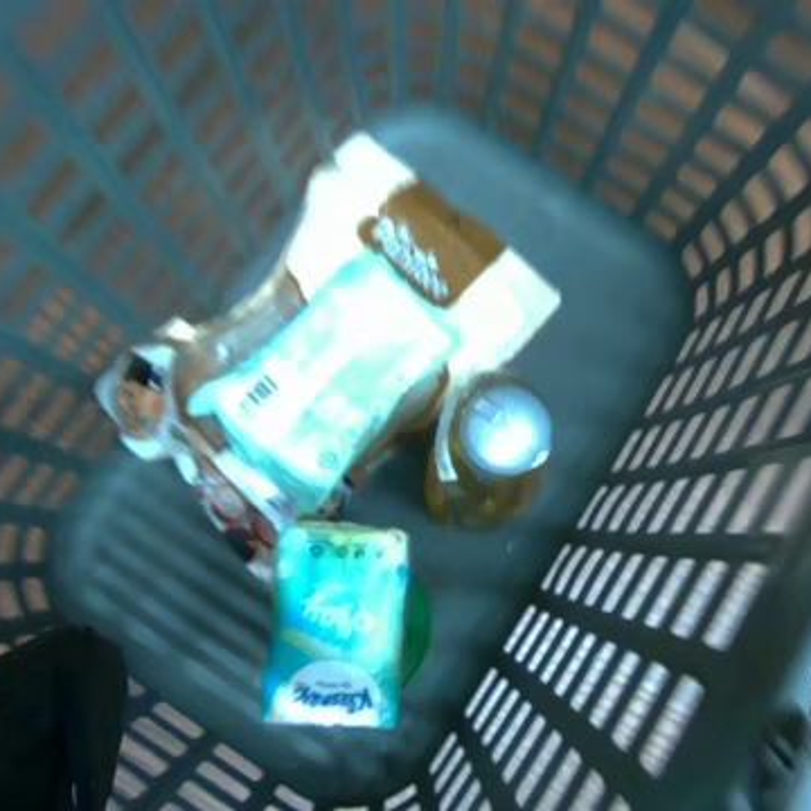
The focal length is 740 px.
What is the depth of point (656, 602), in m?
0.247
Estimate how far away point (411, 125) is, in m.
0.442
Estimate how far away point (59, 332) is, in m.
0.305
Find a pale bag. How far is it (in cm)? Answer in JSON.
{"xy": [312, 386], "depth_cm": 35.8}
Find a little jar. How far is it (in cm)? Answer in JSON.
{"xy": [494, 440], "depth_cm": 24.8}
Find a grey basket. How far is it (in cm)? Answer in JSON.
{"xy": [798, 339], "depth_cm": 27.4}
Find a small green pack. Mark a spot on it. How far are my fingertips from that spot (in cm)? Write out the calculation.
Where the fingertips would meet: pixel (455, 666), depth ≈ 9.5 cm
Small green pack: pixel (341, 654), depth ≈ 27.6 cm
Ahead = object depth - fingertip depth = 27.6 - 9.5 = 18.1 cm
Right of the fingertips ≈ -4.5 cm
Down from the fingertips ≈ 6.0 cm
Total distance = √(ahead² + right² + down²) = √(18.1² + (-4.5)² + 6.0²) = 19.6 cm
